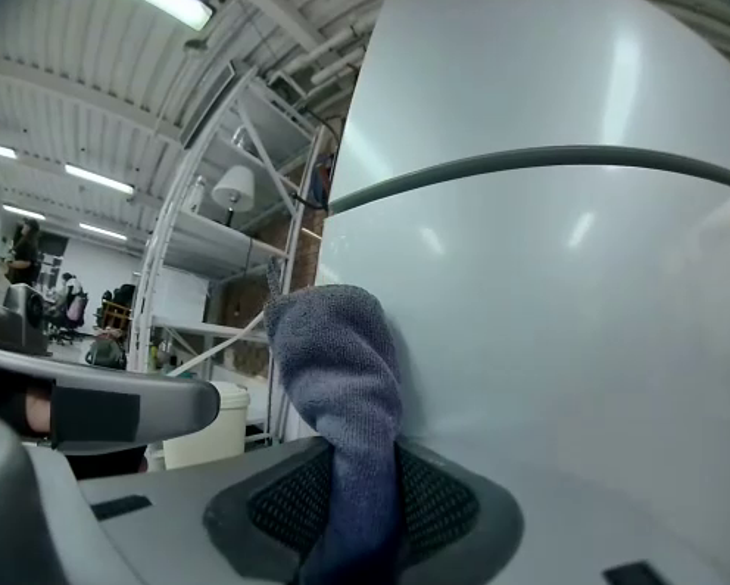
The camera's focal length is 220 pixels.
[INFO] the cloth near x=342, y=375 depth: 9.5 cm.
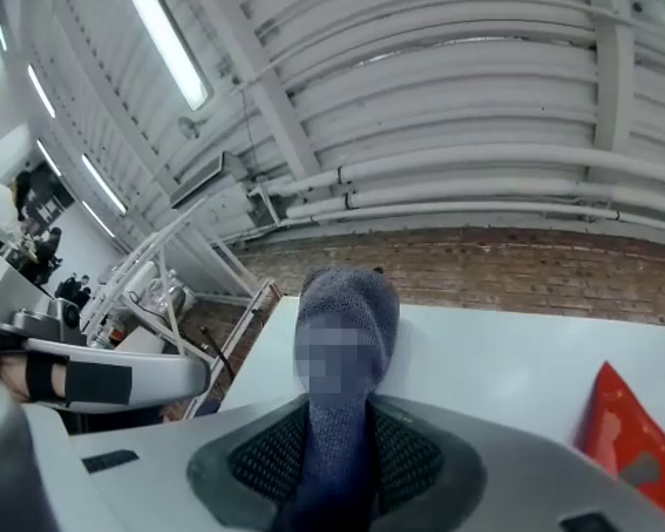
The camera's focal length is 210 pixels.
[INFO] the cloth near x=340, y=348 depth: 9.5 cm.
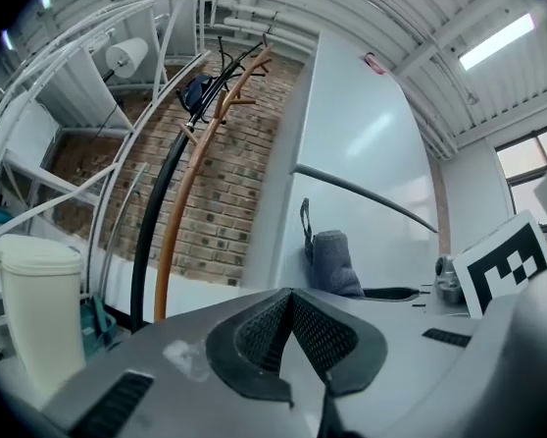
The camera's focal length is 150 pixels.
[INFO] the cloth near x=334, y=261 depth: 14.0 cm.
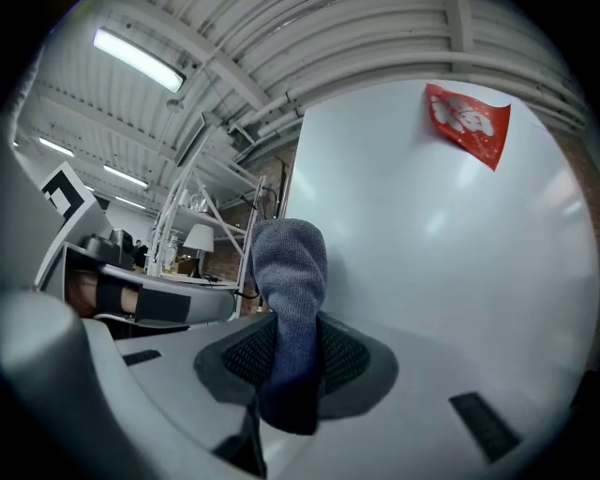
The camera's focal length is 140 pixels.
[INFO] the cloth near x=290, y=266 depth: 10.1 cm.
